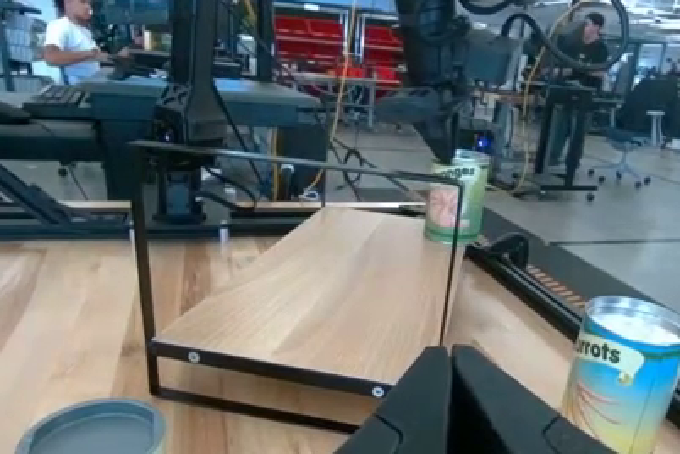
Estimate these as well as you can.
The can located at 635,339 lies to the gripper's right.
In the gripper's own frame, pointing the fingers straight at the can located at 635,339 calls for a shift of 13.3 centimeters right and 9.5 centimeters down.
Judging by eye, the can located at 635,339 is 32.9 centimeters from the camera.
